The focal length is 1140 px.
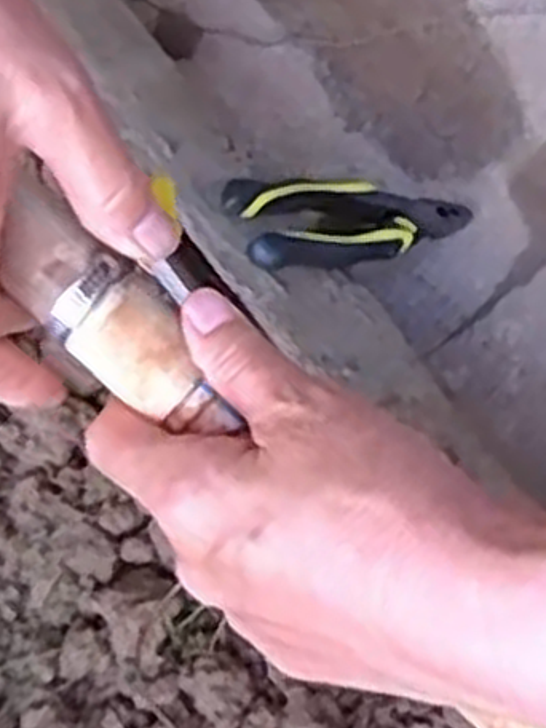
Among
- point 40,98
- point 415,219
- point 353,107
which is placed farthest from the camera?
point 353,107

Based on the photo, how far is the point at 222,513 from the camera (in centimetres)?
29.7

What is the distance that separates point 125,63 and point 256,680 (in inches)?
13.65

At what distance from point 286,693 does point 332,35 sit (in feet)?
1.452

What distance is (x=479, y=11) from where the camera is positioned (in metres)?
0.781

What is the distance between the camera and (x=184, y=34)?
2.569ft

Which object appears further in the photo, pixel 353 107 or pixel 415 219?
pixel 353 107

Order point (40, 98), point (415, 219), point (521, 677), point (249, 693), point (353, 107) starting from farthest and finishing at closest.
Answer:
point (353, 107) → point (415, 219) → point (249, 693) → point (40, 98) → point (521, 677)

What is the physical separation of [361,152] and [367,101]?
0.039 metres

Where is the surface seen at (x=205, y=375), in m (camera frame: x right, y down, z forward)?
(-0.019, 0.003, 0.333)

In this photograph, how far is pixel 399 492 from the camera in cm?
27.5

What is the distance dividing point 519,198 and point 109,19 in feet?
0.955

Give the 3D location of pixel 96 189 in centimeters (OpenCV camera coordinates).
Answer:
(-4.8, -4.7, 30.8)

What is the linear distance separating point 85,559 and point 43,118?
1.067 feet

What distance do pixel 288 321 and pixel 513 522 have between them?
35.7 centimetres

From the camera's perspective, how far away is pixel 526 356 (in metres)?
0.732

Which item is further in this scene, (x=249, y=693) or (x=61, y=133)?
(x=249, y=693)

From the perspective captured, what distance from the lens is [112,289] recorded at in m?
0.331

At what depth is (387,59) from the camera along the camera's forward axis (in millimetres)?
772

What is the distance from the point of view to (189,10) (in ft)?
2.576

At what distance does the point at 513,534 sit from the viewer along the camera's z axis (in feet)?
0.857

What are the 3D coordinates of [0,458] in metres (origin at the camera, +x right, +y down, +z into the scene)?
(-0.134, 0.046, 0.581)

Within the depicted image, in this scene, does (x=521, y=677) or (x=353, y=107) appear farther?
(x=353, y=107)
